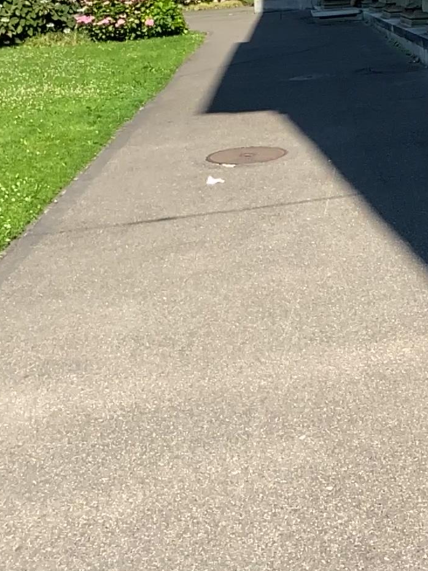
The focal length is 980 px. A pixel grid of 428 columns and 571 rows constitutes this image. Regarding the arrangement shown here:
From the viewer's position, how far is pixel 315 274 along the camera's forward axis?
4710mm

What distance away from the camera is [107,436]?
337 centimetres

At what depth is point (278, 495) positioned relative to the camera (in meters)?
2.89

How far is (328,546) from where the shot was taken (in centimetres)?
262

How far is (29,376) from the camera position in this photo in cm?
395

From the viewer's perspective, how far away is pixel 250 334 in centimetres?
412

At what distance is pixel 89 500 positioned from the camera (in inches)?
118

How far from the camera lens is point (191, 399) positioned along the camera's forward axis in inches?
141
